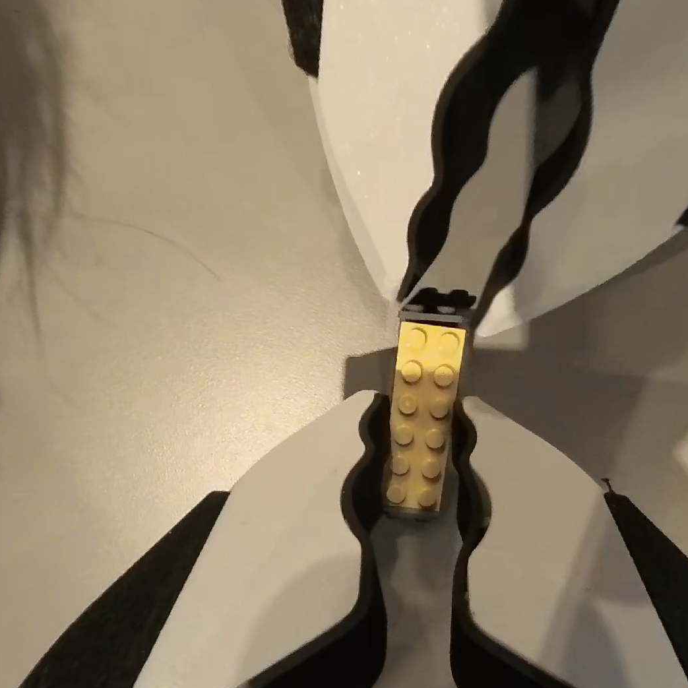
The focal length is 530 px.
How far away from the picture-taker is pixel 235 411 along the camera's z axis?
15.8 centimetres

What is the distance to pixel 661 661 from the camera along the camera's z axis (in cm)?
5.5

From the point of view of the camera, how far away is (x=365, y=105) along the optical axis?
10.1cm

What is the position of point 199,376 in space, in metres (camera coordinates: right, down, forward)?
(-0.039, 0.012, 0.158)

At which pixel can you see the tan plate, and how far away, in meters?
(423,425), 0.133 meters

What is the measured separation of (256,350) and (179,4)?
8.2cm

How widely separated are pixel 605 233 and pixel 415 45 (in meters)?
0.04

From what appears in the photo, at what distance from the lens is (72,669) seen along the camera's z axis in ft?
0.21

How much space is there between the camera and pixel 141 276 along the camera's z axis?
158 mm

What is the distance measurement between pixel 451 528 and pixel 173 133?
0.13m

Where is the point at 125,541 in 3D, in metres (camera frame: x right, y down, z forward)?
(-0.066, 0.063, 0.166)

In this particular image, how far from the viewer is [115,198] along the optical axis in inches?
6.21

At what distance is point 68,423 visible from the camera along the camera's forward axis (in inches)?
6.51

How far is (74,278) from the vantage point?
161 millimetres
